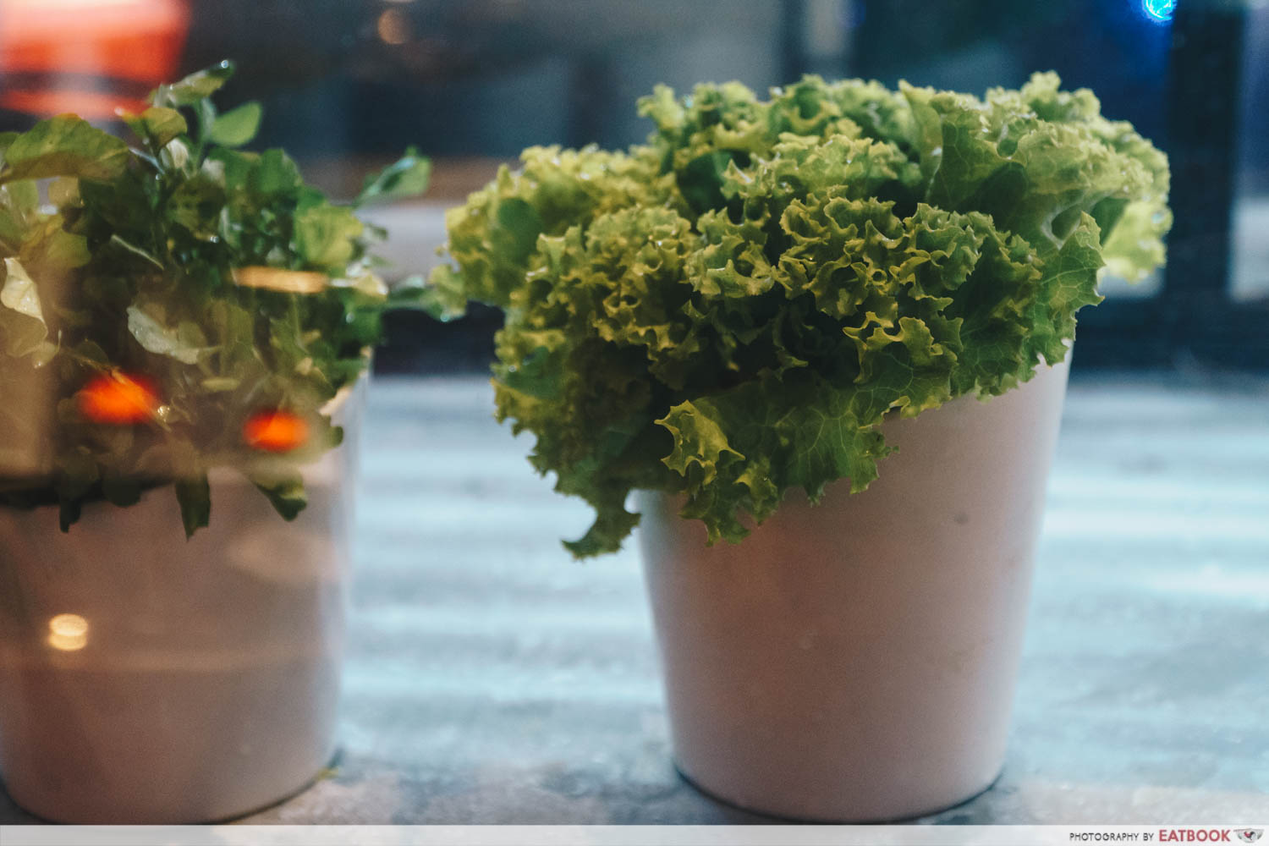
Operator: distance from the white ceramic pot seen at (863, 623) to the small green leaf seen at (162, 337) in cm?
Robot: 23.5 centimeters
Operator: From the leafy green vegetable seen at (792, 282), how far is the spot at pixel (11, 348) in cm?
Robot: 23.5 centimeters
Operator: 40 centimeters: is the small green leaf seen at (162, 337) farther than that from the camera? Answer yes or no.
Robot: yes
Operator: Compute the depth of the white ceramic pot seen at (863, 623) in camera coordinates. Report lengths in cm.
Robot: 54.6 centimeters
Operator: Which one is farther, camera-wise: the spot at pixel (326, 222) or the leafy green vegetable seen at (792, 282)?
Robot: the spot at pixel (326, 222)
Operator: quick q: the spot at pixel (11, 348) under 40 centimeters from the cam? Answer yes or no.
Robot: no
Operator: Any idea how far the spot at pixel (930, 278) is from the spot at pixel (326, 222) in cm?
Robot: 20.9 centimeters
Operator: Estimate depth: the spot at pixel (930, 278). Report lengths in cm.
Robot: 50.0 centimeters
